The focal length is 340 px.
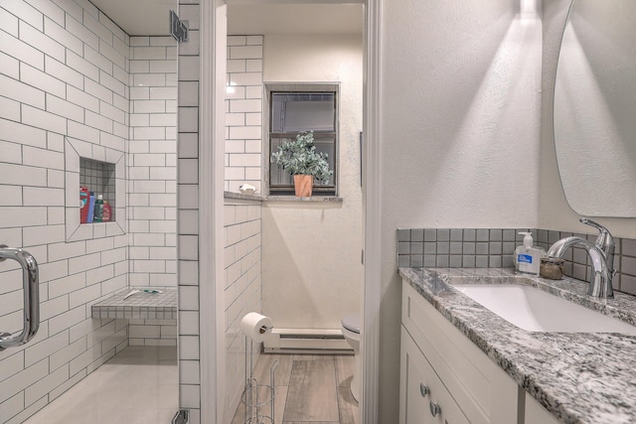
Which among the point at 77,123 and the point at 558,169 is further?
the point at 558,169

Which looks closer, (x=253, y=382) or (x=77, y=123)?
(x=77, y=123)

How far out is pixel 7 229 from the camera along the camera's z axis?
939mm

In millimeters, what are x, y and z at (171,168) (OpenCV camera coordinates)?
(-620, -185, 1452)

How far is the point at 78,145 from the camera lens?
1.13 m

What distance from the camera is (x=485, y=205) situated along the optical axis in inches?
58.3

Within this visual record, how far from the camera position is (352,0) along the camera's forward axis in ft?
4.86

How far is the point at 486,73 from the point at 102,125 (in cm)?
153

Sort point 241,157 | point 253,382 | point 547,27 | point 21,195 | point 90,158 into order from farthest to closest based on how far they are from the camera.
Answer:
point 241,157 → point 253,382 → point 547,27 → point 90,158 → point 21,195

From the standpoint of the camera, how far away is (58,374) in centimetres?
111

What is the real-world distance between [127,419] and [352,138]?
2277mm

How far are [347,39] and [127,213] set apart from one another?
224cm

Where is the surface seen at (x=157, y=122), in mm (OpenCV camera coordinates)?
(-658, -367, 1408)

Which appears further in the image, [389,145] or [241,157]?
[241,157]

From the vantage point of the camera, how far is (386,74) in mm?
1476

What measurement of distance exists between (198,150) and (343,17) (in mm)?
1728

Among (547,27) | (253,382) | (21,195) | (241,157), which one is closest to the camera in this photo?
(21,195)

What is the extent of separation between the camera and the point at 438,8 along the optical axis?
1.47 metres

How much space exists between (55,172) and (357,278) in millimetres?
2209

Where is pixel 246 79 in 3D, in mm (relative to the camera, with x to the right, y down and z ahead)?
(-578, -1075, 2793)

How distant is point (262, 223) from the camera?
2818 mm

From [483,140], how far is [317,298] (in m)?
1.84

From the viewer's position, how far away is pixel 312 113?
3004 millimetres
